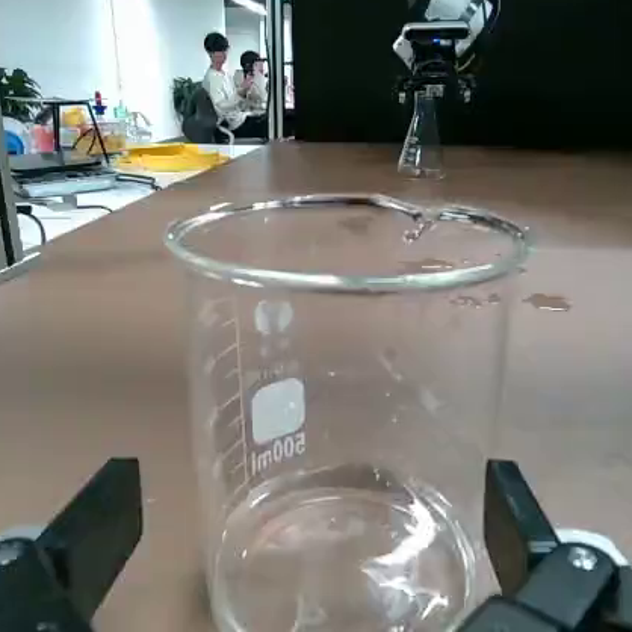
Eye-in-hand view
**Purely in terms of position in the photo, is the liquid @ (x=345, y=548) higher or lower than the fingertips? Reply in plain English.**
The liquid @ (x=345, y=548) is lower in the photo.

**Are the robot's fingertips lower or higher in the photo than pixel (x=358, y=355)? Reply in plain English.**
In the photo, the robot's fingertips appear lower than pixel (x=358, y=355).

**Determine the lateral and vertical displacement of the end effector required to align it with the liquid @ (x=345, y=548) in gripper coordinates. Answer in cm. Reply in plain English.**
Aligning the claw with the liquid @ (x=345, y=548) in the gripper frame takes 0.8 cm to the right and 3.4 cm down.

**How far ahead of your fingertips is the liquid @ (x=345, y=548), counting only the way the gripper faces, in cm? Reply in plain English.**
The approach depth from the fingertips to the liquid @ (x=345, y=548) is about 1.7 cm.

